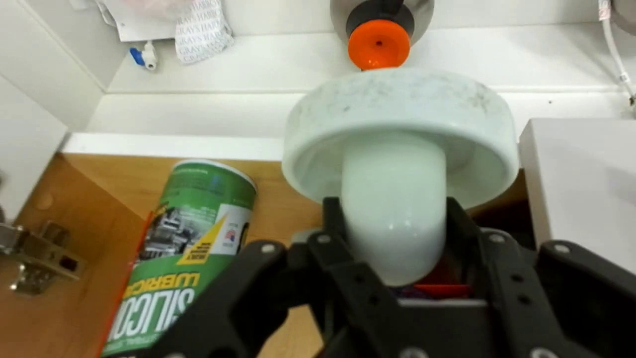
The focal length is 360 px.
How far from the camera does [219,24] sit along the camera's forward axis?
688mm

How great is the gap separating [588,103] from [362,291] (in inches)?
26.71

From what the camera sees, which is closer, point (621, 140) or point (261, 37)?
point (621, 140)

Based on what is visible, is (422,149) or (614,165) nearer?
(422,149)

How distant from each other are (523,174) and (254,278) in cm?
19.1

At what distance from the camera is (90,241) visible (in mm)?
305

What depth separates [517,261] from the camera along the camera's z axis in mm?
106

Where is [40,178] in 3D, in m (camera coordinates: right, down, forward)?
(-0.201, -0.001, 0.263)

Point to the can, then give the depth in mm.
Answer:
[194,239], 230 mm

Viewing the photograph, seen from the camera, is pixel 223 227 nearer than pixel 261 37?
Yes

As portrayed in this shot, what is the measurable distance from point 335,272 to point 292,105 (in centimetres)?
61.0

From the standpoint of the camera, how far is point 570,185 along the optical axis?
0.196m

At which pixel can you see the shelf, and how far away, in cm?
(129, 174), 29.2 cm

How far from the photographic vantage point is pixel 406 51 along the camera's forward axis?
0.544m

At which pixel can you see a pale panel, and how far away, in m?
[571, 164], 0.202 m

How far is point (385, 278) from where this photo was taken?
0.148 meters

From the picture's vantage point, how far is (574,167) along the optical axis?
200mm

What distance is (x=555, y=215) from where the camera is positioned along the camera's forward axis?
7.42 inches

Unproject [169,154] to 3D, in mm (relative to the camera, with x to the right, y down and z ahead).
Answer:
(-108, -18, 262)

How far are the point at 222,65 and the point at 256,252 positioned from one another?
0.702 m
